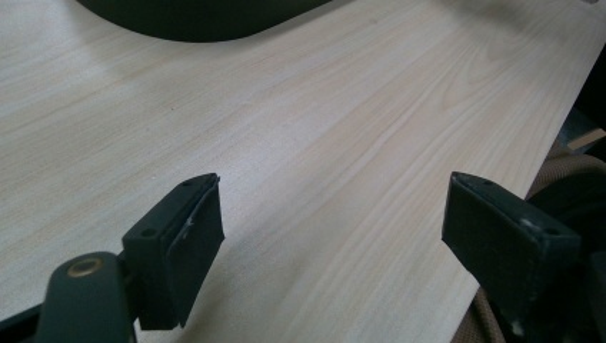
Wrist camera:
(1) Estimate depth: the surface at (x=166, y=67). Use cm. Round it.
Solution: 16 cm
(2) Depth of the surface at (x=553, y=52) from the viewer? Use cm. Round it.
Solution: 27 cm
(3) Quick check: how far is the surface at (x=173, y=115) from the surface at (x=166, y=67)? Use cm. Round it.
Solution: 3 cm
